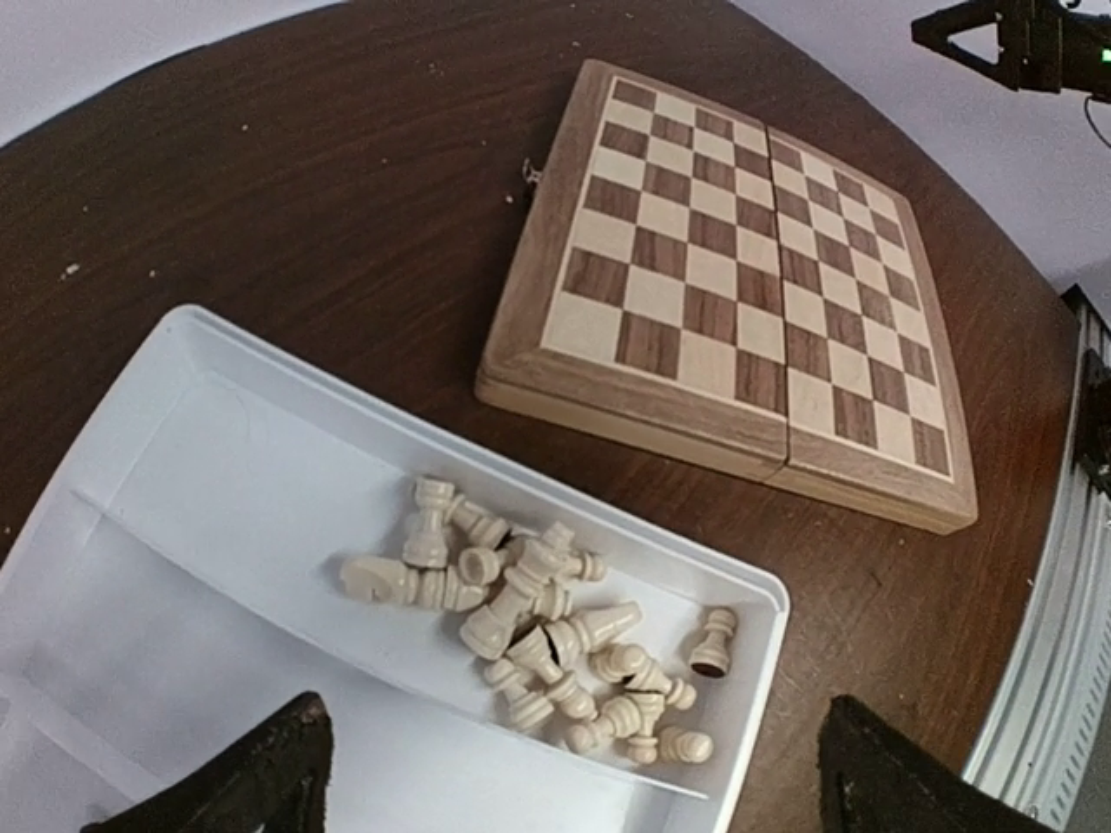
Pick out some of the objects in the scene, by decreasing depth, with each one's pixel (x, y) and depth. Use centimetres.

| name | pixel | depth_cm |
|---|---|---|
| wooden chess board | [691, 278] | 28.9 |
| cream chess piece | [584, 564] | 22.2 |
| cream chess piece | [481, 528] | 21.7 |
| cream chess piece | [710, 658] | 21.4 |
| cream chess piece | [554, 603] | 21.1 |
| cream chess piece | [587, 632] | 20.8 |
| cream chess piece | [631, 665] | 20.7 |
| cream chess piece | [426, 545] | 20.4 |
| cream chess piece | [483, 566] | 20.3 |
| cream chess piece | [532, 653] | 20.1 |
| cream chess piece | [488, 630] | 20.0 |
| cream chess piece | [643, 747] | 19.7 |
| cream chess piece | [620, 717] | 19.6 |
| cream chess piece | [374, 578] | 19.6 |
| cream chess piece | [676, 743] | 19.3 |
| cream chess piece | [528, 710] | 19.3 |
| white plastic tray | [170, 585] | 18.5 |

